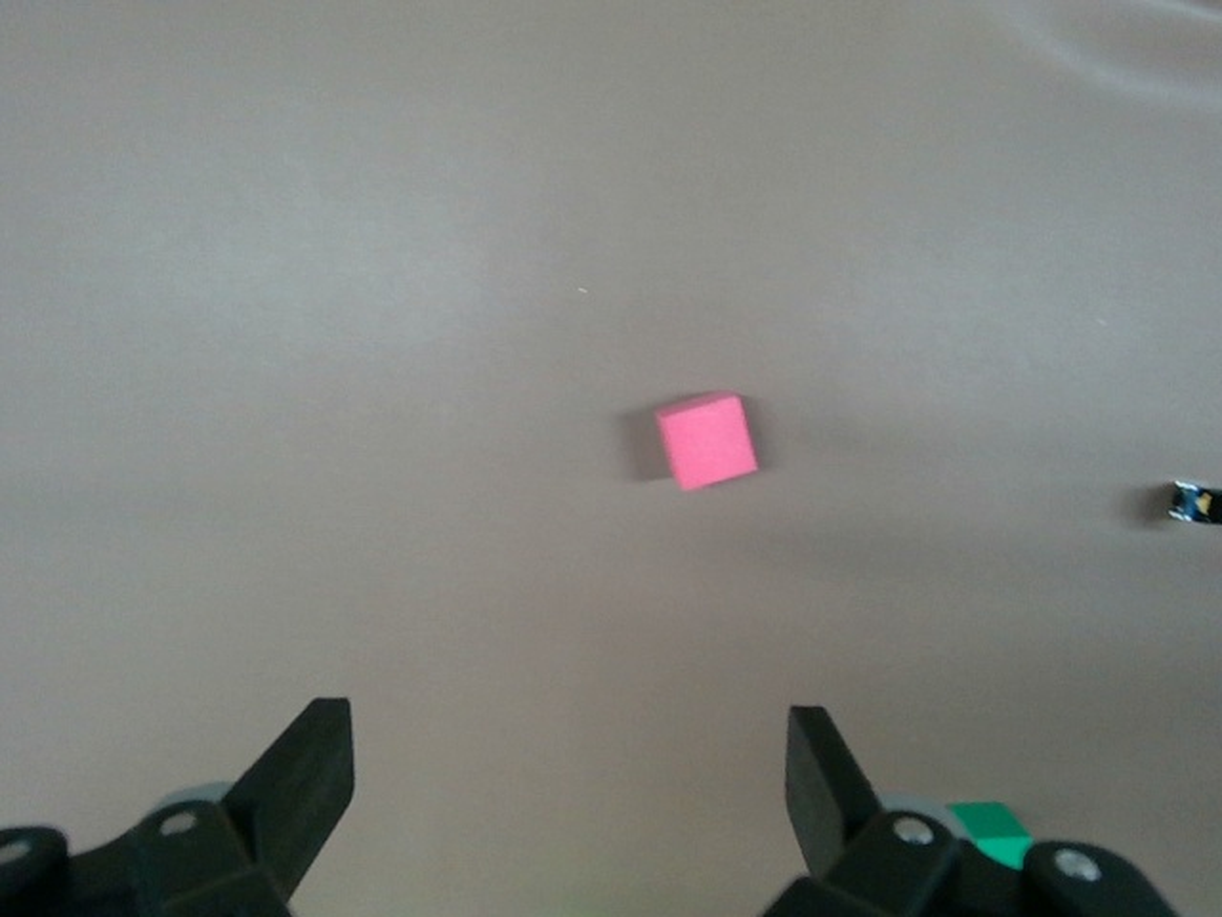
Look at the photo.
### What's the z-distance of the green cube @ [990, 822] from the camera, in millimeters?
The estimated depth of the green cube @ [990, 822] from the camera is 661 mm.

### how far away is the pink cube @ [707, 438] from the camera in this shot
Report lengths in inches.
The z-distance from the camera to the pink cube @ [707, 438] is 22.1 in.

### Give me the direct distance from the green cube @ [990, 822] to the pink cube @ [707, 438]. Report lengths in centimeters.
In the real scene, the green cube @ [990, 822] and the pink cube @ [707, 438] are separated by 44.5 cm, point to point.

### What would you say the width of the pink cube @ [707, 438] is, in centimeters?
From the image, the width of the pink cube @ [707, 438] is estimated at 6.3 cm.

